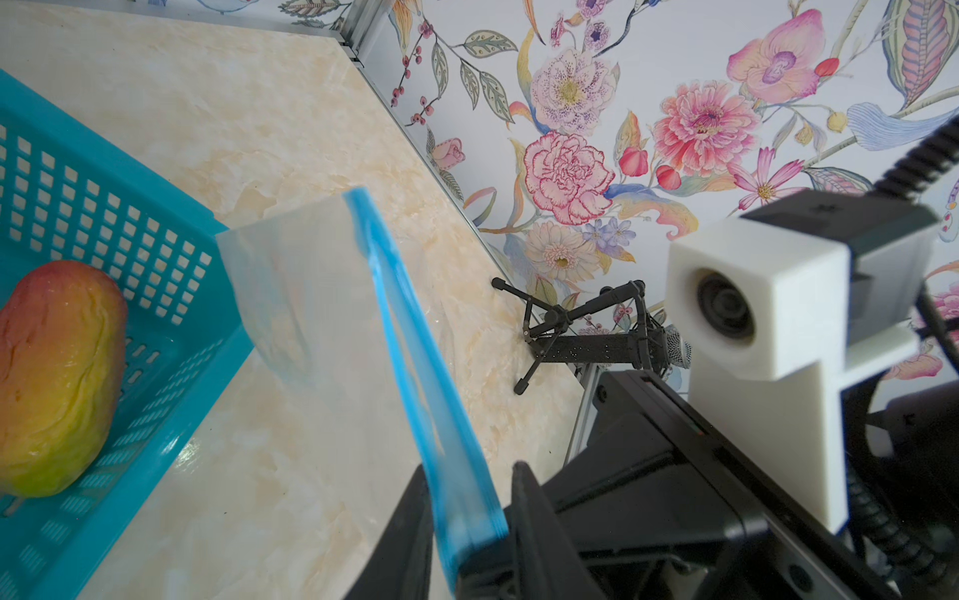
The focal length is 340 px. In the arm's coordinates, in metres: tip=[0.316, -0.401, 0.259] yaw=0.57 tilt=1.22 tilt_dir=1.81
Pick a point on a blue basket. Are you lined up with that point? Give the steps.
Blue basket: pixel (108, 175)
Going straight down, the gripper lands at: (475, 482)
Gap right in the image ≈ -0.147 m
Gap up in the image ≈ 0.143 m
Image right, in the arm's axes = (cos(yaw), sin(yaw)) = (cos(0.57), sin(0.57)) = (0.842, 0.540)
Image up, in the arm's axes = (-sin(yaw), cos(yaw)) = (-0.540, 0.842)
Move = gap right · image right + gap up · image up = -0.147 · (0.842, 0.540) + 0.143 · (-0.540, 0.842) = (-0.201, 0.041) m
New position = tip + move = (0.316, -0.401) + (-0.201, 0.041) = (0.115, -0.360) m
Distance to move = √((-0.201)² + 0.041²) = 0.205 m
Lined up (within 0.02 m)? 0.205 ≥ 0.02, so no
